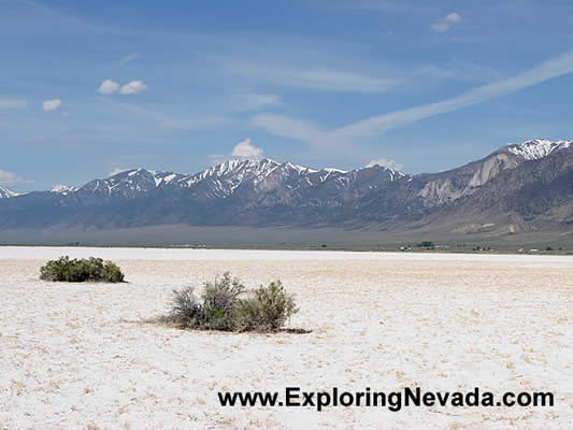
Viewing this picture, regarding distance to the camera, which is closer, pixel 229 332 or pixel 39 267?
pixel 229 332

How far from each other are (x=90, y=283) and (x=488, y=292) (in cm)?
1601

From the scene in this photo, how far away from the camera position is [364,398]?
9.23m

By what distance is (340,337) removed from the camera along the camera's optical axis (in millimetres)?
14630

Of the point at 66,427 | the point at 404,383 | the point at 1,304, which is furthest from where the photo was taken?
the point at 1,304

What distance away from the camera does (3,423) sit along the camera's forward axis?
302 inches

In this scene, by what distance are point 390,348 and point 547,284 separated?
2193 cm

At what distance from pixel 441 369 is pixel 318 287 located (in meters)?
17.9

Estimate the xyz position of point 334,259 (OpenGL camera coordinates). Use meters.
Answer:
(4.61, -4.26, -64.49)

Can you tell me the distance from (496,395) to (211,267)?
37468 millimetres

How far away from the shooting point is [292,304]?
15.7 metres

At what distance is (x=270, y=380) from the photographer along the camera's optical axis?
10263 mm

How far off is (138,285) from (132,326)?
1280 cm

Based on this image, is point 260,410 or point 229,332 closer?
point 260,410

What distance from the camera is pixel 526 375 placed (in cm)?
1069

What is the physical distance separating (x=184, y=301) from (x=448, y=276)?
2487 cm

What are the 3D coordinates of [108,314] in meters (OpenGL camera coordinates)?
(-4.56, -2.54, -17.25)

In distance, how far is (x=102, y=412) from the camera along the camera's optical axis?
8289 millimetres

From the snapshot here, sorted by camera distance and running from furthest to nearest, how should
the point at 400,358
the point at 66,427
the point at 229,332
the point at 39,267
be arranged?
1. the point at 39,267
2. the point at 229,332
3. the point at 400,358
4. the point at 66,427

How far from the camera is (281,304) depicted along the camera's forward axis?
15.7 meters

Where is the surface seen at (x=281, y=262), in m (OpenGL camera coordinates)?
(-0.44, -3.93, -55.53)

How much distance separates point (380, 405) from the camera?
893 centimetres
